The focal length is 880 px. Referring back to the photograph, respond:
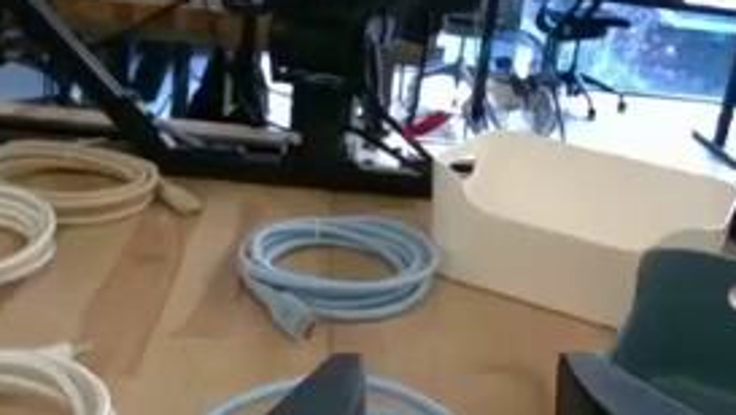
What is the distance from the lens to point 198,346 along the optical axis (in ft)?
1.58

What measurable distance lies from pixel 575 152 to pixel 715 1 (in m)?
4.11

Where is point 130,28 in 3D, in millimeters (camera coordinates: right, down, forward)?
(-454, -343, 1722)

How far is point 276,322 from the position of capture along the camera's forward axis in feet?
1.69

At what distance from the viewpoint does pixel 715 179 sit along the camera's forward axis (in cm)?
63.3

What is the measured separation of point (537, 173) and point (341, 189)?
171mm

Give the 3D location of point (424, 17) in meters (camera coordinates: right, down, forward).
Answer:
(0.042, -0.138, 0.647)

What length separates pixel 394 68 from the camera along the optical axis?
0.87 meters

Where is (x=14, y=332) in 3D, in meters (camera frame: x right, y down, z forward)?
(-0.189, 0.068, 0.474)

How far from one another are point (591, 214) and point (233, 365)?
33.4cm

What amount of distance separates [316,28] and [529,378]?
0.36 metres

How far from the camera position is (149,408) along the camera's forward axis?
1.377 ft

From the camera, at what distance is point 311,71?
74.0 centimetres

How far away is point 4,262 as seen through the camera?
20.36 inches

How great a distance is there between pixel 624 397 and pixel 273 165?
2.199 feet

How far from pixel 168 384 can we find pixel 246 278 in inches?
4.97

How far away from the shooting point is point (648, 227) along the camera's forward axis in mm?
659

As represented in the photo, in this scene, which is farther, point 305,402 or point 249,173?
point 249,173

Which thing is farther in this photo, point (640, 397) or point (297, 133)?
point (297, 133)

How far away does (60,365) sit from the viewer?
1.313 ft
